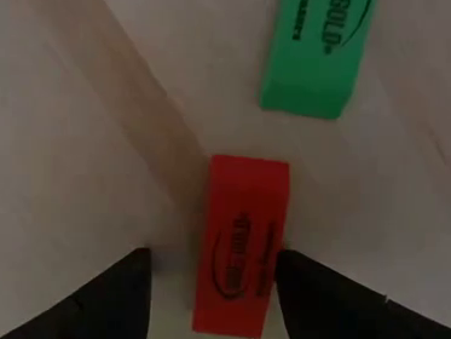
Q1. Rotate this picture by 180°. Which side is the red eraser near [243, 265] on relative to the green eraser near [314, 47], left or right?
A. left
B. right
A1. B. right

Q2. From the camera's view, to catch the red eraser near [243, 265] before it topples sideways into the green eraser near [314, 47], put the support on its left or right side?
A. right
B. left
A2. A. right

